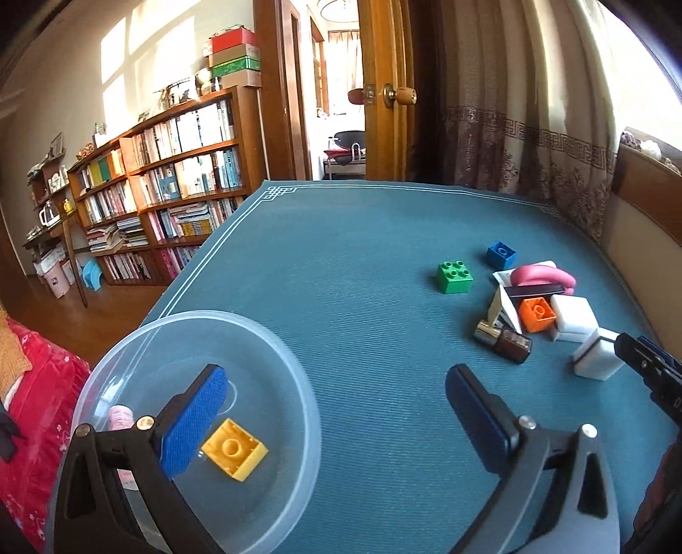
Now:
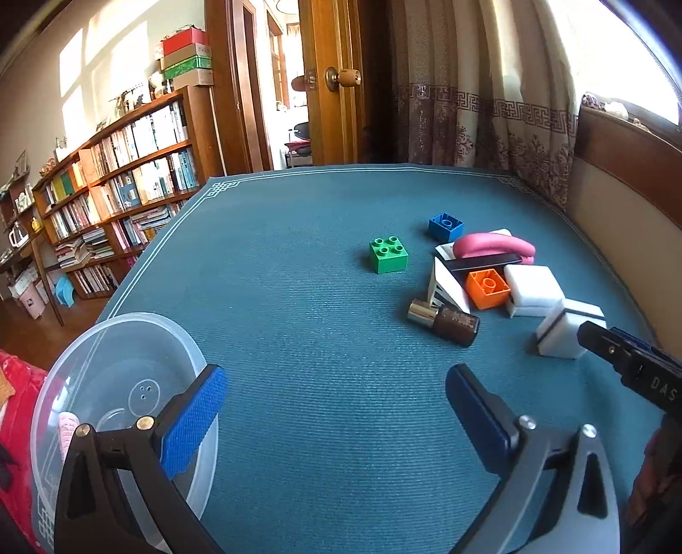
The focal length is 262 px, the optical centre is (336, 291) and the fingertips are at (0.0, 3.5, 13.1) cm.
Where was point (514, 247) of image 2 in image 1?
[559, 279]
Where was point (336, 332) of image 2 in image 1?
[409, 344]
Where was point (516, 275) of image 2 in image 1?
[560, 304]
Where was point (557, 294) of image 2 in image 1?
[592, 323]
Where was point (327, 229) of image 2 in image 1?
[391, 245]
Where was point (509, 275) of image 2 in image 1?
[555, 303]
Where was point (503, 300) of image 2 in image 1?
[549, 325]
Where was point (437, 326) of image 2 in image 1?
[498, 345]
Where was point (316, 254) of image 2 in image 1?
[383, 269]
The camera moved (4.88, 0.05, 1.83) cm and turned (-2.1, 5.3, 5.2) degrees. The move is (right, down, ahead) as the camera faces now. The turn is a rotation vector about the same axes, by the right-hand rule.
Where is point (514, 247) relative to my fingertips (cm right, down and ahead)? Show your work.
Same point in image 1: (559, 279)
Lens distortion: too large to triangulate
Depth by eye: about 22.7 cm
Right of the camera: about 18.8 cm
Down from the camera: about -4.7 cm
From the fingertips = (right, down, depth) - fingertips = (18.8, -4.7, 22.7) - (0.0, 3.5, 13.1) = (18.8, -8.2, 9.6) cm
Between the fingers? no
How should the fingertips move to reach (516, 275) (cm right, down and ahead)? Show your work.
Same point in image 1: (560, 304)
Lens distortion: too large to triangulate
Depth by eye: about 20.3 cm
Right of the camera: about 17.0 cm
Down from the camera: about -1.5 cm
From the fingertips = (right, down, depth) - fingertips = (17.0, -1.5, 20.3) - (0.0, 3.5, 13.1) = (17.0, -5.0, 7.2) cm
Between the fingers? no
